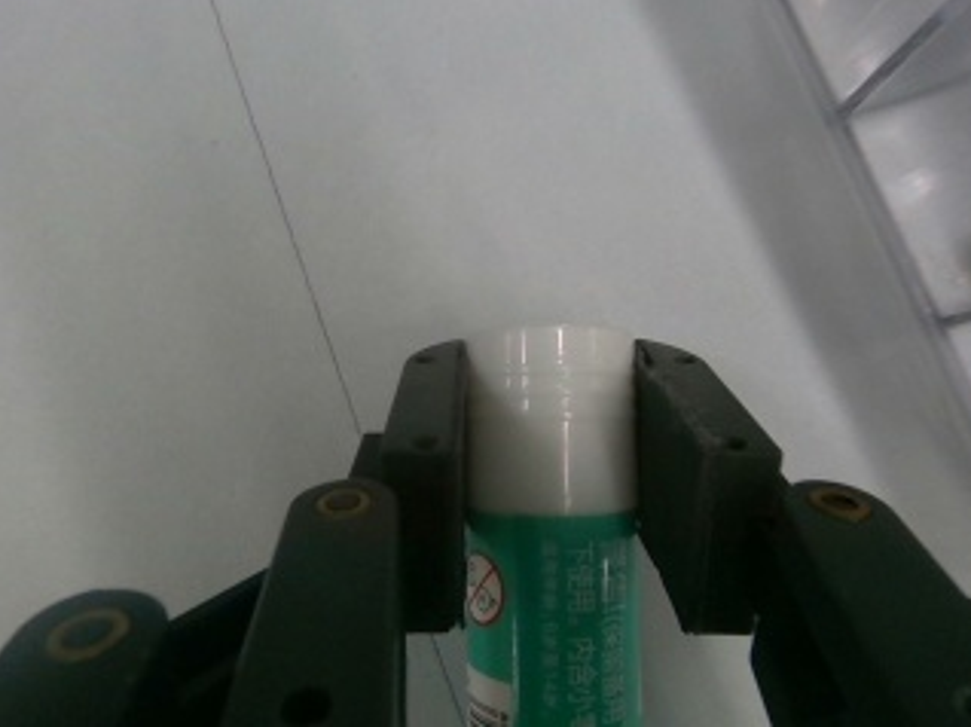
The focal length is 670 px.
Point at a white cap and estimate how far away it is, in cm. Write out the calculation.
Position in the image: (551, 395)
Edge pixels: (551, 328), (551, 514)
Span in pixels = 514 − 328 = 186 px
Actual span ≈ 2.2 cm
Distance from the camera = focal length × actual span / span in pixels = 670 × 2.2 / 186 = 7.9 cm
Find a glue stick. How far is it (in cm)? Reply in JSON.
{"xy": [551, 624], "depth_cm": 7.3}
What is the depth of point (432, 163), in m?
0.124
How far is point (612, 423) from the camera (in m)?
0.079
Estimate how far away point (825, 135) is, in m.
0.121
